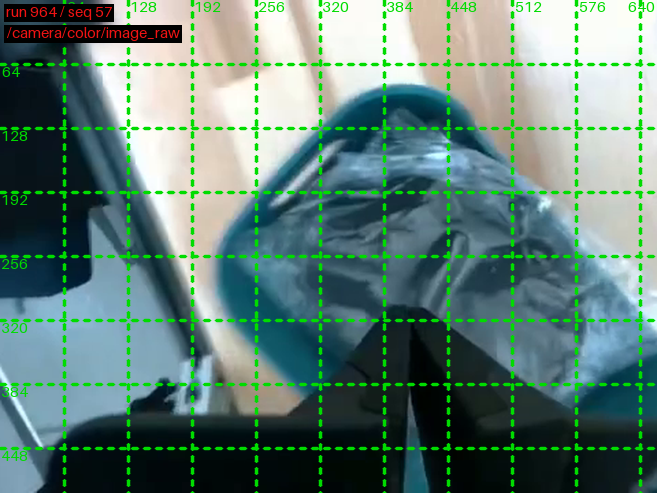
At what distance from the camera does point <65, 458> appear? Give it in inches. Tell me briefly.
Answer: It's about 1.5 in away.
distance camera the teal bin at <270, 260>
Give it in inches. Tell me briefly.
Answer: It's about 5.9 in away.
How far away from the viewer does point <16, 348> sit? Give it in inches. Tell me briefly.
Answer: About 56.7 in.
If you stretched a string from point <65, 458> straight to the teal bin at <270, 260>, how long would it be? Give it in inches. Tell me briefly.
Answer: Just about 4.4 in.
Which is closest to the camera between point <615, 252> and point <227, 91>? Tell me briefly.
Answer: Looks like point <615, 252>.
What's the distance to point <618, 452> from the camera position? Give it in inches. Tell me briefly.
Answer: 1.3 in, roughly.
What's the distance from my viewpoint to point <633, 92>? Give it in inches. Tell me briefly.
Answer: The depth is 6.0 in.
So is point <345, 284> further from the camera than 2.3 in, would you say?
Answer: Yep.
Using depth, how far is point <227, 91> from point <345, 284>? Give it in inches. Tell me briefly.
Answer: Estimated: 4.2 in.
